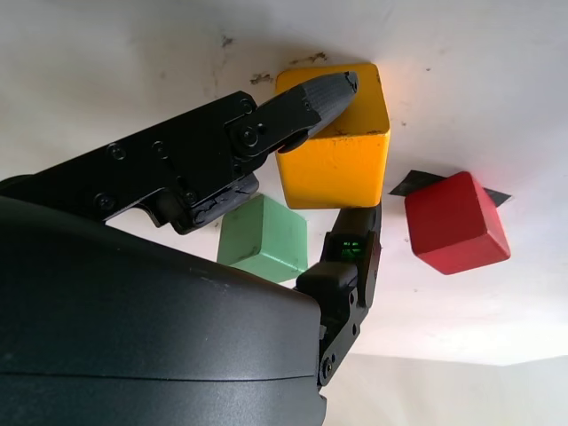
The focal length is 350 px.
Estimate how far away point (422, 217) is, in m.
0.23
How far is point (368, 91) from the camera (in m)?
0.15
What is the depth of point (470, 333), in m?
0.58
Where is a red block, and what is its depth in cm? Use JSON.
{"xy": [454, 224], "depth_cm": 21.3}
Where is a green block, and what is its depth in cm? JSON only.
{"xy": [263, 241], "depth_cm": 23.2}
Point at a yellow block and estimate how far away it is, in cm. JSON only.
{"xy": [335, 170], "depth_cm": 14.7}
